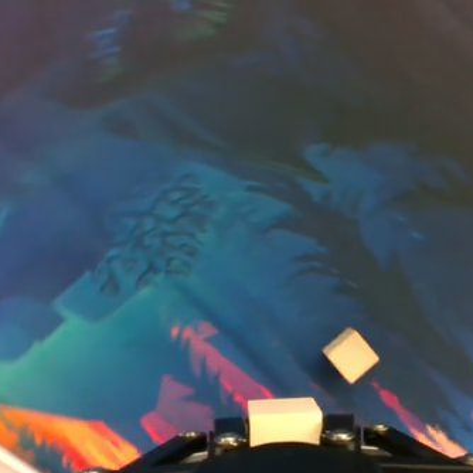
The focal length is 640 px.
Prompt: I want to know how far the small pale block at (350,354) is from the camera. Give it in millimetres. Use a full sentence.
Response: The estimated depth of the small pale block at (350,354) from the camera is 335 millimetres.

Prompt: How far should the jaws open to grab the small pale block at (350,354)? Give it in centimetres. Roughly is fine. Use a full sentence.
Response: The real width of the small pale block at (350,354) is roughly 2 centimetres.

